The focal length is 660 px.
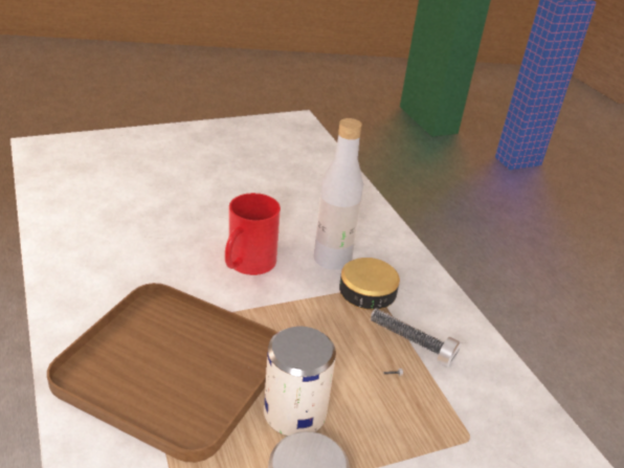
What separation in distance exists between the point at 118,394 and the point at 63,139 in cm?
64.6

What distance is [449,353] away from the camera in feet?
2.75

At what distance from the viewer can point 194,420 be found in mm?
758

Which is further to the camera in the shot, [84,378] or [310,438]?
[84,378]

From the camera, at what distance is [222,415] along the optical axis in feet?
2.52

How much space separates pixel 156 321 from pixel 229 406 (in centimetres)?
17.3

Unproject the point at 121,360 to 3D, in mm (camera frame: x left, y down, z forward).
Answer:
(235, 157, 820)

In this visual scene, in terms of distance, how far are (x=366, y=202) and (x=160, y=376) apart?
0.51 m

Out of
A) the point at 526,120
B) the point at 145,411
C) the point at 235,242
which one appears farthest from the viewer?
the point at 526,120

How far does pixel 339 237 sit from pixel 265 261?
0.12m

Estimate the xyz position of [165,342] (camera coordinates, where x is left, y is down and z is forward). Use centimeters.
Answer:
(18.7, 14.0, 85.1)

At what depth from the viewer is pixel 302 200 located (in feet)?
3.79

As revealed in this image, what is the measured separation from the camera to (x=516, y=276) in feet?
7.14

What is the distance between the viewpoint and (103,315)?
88.6 cm

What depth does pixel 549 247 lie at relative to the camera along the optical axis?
232.9 cm

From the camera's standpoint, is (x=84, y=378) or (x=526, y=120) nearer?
(x=84, y=378)

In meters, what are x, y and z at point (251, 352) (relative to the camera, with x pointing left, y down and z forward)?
(0.077, 0.152, 0.850)

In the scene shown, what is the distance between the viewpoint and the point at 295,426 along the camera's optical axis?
73.8cm

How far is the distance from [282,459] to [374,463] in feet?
0.37

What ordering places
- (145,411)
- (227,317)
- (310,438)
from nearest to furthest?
(310,438) < (145,411) < (227,317)

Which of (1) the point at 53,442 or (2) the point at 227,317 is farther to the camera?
(2) the point at 227,317

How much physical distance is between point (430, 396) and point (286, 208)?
1.439ft

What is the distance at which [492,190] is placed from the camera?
261.6 cm
